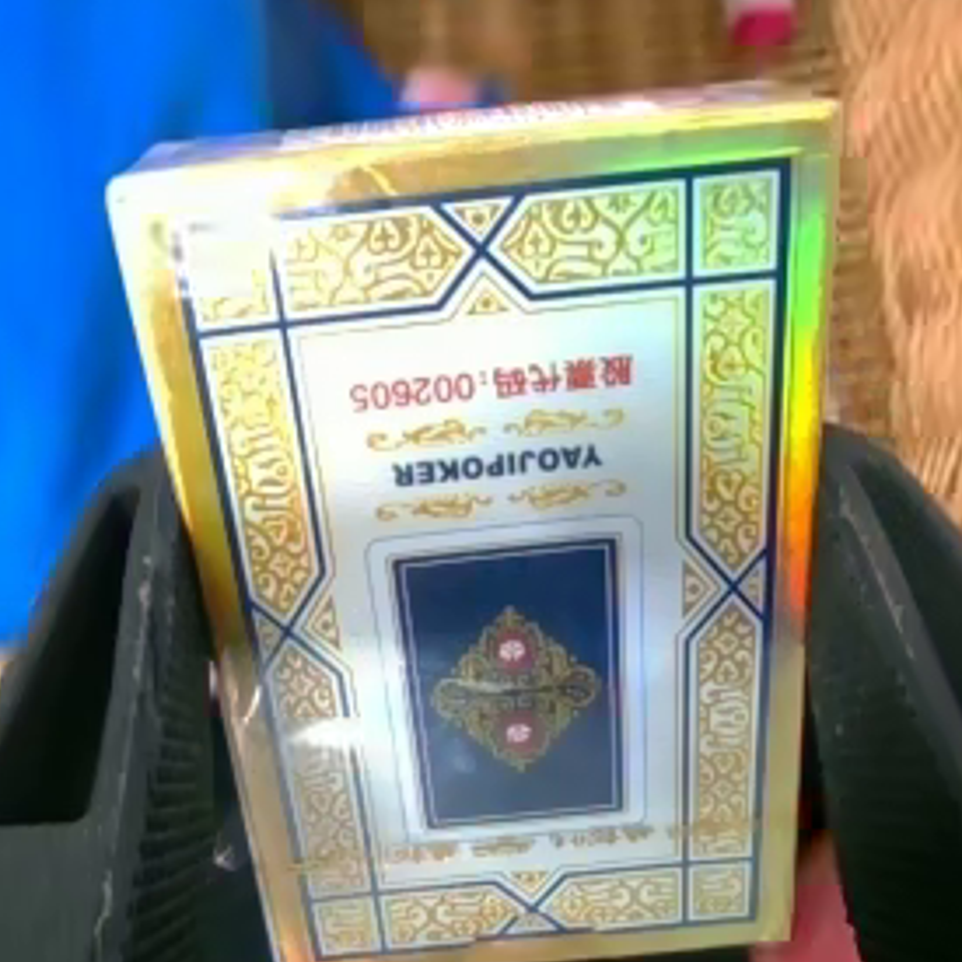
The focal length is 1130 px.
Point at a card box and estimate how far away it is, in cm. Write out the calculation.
Position in the image: (491, 543)
Edges: (202, 567), (811, 511)
Size in the image = √((811 - 202)² + (567 - 511)²) = 612 px
True size ≈ 5.5 cm
Depth = focal length · true size / size in the image = 1130 · 5.5 / 612 = 10.2 cm
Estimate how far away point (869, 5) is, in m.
0.245
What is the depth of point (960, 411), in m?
0.223
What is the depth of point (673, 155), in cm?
8.6
